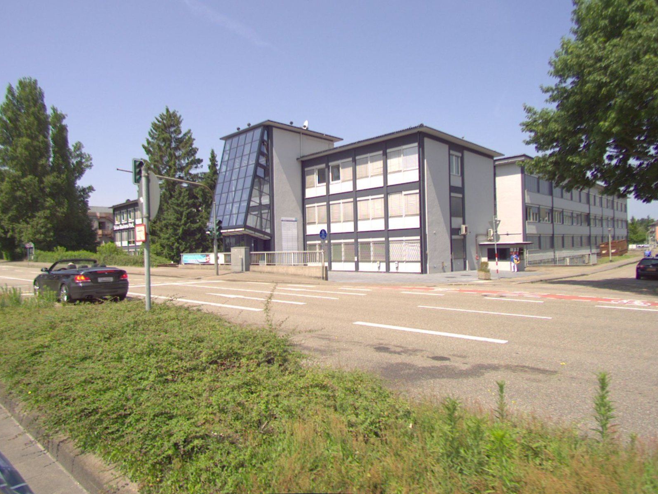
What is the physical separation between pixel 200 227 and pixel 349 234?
18.0 meters

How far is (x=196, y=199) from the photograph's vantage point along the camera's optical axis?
50.4m

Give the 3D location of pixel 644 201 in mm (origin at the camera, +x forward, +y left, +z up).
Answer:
(23632, -17506, 2483)

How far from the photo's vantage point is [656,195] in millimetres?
23478

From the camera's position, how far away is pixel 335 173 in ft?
129

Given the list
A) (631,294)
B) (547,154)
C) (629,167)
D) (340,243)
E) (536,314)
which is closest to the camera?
(536,314)

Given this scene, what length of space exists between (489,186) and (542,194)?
16188mm

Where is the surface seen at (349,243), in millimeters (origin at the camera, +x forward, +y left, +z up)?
(36587, -1829, 315)

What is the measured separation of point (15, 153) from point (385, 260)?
71633mm

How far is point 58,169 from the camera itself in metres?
72.7

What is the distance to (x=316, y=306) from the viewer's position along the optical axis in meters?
11.4

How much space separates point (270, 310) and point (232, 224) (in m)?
32.8

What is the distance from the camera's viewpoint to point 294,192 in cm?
3975

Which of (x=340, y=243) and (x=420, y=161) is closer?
(x=420, y=161)

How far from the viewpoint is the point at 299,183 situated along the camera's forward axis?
40366 mm

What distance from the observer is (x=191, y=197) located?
4745 centimetres

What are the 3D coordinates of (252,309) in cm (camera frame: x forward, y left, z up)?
(1083, 203, -162)

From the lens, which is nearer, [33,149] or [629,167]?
[629,167]

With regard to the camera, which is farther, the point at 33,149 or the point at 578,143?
the point at 33,149

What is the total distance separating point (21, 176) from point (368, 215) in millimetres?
67003

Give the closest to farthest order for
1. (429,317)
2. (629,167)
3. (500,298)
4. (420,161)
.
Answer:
(429,317), (500,298), (629,167), (420,161)

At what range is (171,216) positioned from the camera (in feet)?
147

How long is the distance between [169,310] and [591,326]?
9.81 meters
